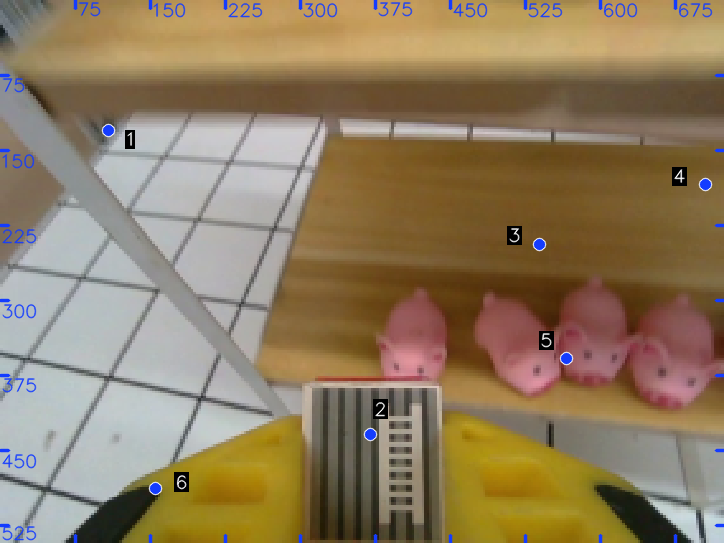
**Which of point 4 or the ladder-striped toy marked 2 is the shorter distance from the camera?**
The ladder-striped toy marked 2

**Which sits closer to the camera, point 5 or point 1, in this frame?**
Point 5

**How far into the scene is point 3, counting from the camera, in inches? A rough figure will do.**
10 in

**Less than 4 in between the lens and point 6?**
Yep

